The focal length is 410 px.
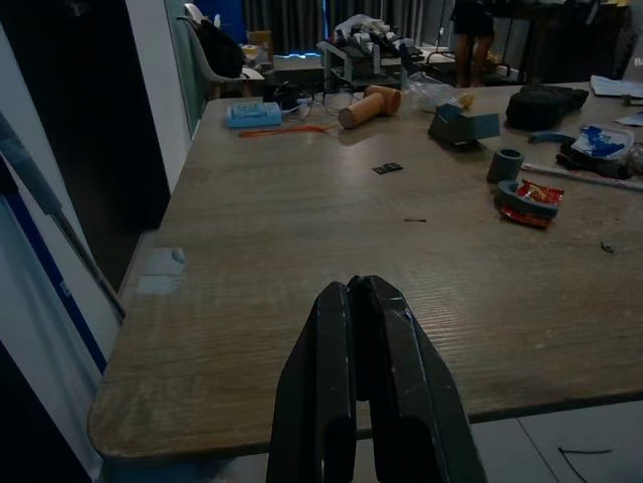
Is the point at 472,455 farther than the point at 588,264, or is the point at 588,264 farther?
the point at 588,264

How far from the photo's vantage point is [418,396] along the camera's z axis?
0.217 ft

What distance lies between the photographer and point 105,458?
19.1 cm

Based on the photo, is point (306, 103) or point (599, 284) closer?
point (599, 284)

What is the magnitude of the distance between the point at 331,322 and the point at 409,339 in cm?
1.6

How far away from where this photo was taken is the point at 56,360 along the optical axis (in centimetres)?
67.9

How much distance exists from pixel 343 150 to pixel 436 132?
13.9 centimetres

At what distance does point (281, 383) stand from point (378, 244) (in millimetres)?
268

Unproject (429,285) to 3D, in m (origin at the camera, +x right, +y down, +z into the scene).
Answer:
(0.075, 0.032, 0.291)

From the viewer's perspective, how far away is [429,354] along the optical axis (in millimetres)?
76

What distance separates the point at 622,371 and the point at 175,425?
9.59 inches

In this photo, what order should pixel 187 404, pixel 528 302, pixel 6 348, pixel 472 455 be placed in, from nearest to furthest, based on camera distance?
1. pixel 472 455
2. pixel 187 404
3. pixel 528 302
4. pixel 6 348

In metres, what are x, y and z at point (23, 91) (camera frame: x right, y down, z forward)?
(-0.513, -0.254, 0.685)

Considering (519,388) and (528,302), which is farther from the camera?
(528,302)

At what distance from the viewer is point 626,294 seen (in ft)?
0.914

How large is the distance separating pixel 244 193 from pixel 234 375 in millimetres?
232

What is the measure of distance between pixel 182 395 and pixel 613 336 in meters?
0.256

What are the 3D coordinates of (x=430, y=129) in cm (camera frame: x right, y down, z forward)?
(15.0, -15.7, 57.2)

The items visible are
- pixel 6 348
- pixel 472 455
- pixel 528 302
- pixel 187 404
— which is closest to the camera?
pixel 472 455

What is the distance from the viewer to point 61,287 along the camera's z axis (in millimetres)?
682

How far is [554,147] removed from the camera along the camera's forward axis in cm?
52.1

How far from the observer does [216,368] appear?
0.760 ft

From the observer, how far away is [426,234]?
0.347m
